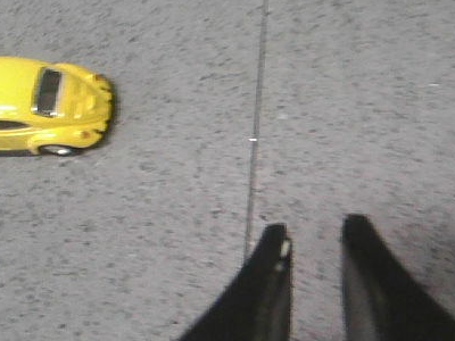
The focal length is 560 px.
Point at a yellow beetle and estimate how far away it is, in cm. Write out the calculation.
Pixel: (15, 105)
Opposite edges: (31, 59), (31, 152)
Apparent size = 152 - 59 = 93 px
Physical size ~ 4.7 cm
Depth = focal length * physical size / apparent size = 560 * 4.7 / 93 = 28.3 cm
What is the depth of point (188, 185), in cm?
28.5
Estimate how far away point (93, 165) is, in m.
0.294
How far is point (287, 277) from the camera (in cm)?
9.6
